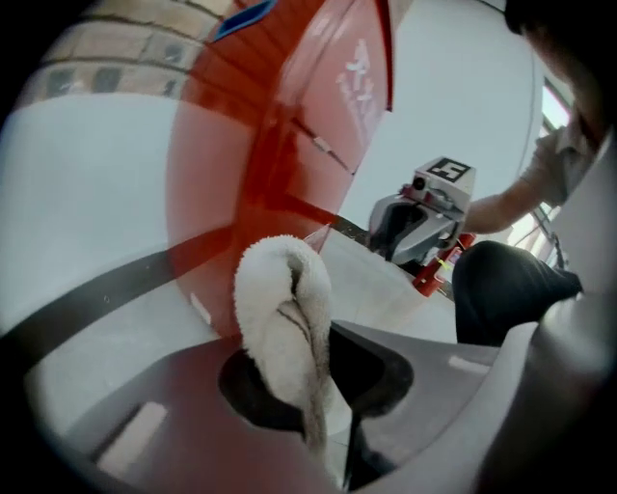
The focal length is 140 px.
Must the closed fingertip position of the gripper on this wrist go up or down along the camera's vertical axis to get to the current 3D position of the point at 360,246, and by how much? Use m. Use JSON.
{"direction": "up", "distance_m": 0.064}

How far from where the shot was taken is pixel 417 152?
0.613 meters

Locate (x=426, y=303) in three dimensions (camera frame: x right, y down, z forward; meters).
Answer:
(0.577, 0.275, 0.587)

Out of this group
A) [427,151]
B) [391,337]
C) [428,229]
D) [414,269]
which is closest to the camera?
[391,337]

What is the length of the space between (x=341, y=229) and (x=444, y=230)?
788mm

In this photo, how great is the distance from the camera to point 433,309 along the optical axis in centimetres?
56.7

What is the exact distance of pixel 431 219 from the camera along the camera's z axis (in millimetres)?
143

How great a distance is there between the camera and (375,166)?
73.5 centimetres

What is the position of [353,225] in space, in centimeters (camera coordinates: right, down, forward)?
(26.6, -14.3, 87.8)

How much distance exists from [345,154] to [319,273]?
0.212 m

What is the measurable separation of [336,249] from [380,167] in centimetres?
54.1

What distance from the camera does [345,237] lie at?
88.9cm

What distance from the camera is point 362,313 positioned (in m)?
0.432

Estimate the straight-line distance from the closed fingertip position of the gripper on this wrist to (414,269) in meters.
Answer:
0.942

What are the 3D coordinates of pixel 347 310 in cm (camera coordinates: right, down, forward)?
(11.4, 19.2, 42.3)

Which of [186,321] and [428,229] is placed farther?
[186,321]

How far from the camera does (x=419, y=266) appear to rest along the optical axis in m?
0.780

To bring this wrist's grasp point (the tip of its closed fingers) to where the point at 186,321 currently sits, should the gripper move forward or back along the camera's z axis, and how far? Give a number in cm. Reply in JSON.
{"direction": "forward", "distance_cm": 12.8}

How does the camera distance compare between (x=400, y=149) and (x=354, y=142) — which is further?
(x=400, y=149)

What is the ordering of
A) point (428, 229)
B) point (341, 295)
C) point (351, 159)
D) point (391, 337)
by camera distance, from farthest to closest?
point (341, 295)
point (351, 159)
point (428, 229)
point (391, 337)

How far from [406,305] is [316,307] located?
2.091 feet

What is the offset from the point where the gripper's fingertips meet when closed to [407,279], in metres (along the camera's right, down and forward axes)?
(0.542, 0.123, 0.622)

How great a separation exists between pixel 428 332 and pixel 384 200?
0.586 metres

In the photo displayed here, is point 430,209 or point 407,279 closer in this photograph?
point 430,209

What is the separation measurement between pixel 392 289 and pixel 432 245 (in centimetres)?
54.4

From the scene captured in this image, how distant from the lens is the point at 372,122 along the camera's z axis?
0.710ft

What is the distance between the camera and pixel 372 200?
2.607 ft
